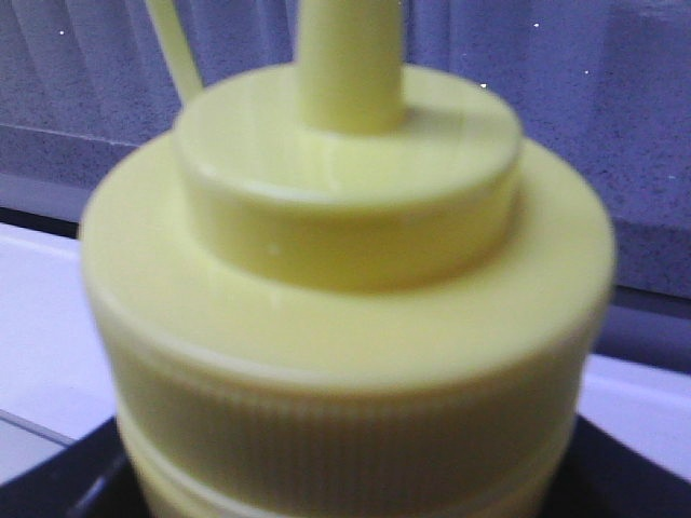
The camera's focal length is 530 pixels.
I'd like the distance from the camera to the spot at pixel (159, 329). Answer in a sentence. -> In camera coordinates, the spot at pixel (159, 329) has a depth of 51 mm.
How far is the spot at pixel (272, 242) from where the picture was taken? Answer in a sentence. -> The camera is separated from the spot at pixel (272, 242) by 53 mm.
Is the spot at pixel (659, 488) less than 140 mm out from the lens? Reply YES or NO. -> YES
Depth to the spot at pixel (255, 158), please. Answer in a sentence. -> From the lens, the spot at pixel (255, 158) is about 56 mm away.
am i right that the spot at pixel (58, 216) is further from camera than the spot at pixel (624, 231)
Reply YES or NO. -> YES
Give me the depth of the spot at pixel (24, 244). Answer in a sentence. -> In camera coordinates, the spot at pixel (24, 244) has a depth of 426 mm.
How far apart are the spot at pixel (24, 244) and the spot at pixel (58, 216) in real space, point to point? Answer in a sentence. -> The spot at pixel (58, 216) lies at a distance from the spot at pixel (24, 244) of about 33 mm.
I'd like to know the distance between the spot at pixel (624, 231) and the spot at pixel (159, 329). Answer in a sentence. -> The spot at pixel (624, 231) and the spot at pixel (159, 329) sit about 260 mm from each other.
